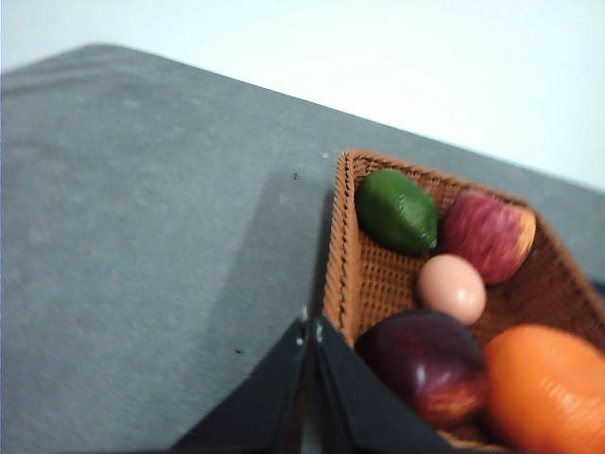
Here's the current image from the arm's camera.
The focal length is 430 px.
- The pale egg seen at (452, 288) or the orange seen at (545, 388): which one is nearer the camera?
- The orange, I think.
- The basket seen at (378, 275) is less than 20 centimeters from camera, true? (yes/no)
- no
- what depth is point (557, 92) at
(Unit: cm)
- Maybe 67.9 centimeters.
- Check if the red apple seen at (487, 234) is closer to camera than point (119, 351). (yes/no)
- no
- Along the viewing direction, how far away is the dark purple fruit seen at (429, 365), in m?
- Looks like 0.198 meters.
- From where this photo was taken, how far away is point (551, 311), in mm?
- The camera is 322 millimeters from point (551, 311).
